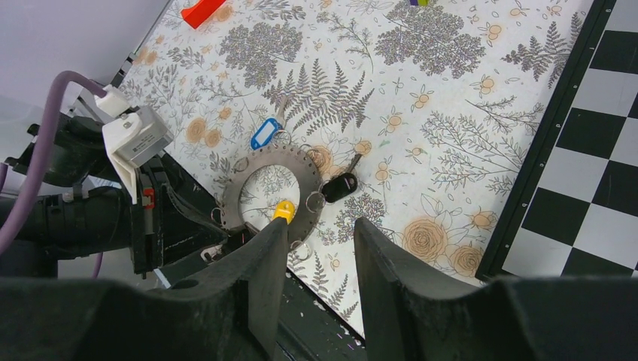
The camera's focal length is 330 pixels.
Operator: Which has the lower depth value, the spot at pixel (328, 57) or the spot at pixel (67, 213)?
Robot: spot at pixel (67, 213)
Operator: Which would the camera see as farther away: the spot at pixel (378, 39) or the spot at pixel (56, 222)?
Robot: spot at pixel (378, 39)
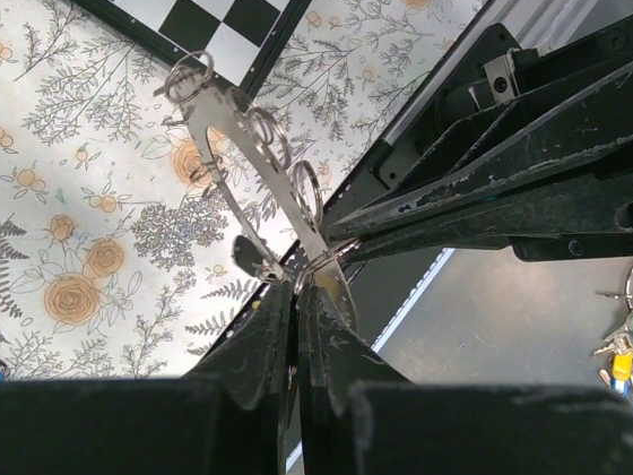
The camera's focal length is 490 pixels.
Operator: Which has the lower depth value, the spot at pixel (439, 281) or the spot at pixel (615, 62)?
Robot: spot at pixel (615, 62)
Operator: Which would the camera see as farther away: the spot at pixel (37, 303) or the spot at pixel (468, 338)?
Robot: spot at pixel (468, 338)
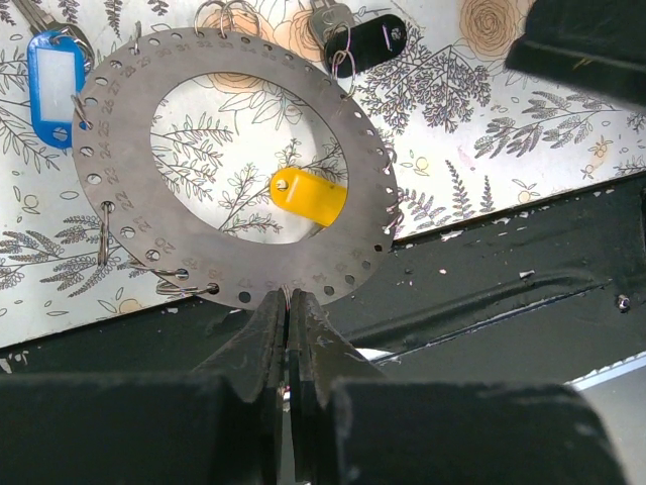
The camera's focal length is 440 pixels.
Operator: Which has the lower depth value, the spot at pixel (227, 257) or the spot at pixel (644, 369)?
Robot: spot at pixel (227, 257)
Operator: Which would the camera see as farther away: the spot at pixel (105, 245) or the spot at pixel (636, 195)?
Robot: spot at pixel (636, 195)
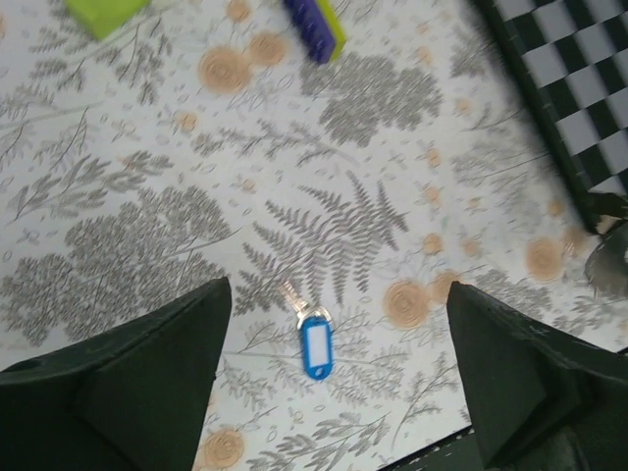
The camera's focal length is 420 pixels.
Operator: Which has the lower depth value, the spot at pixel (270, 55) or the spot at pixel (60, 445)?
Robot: spot at pixel (60, 445)
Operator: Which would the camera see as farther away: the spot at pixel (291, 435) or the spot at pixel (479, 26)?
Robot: spot at pixel (479, 26)
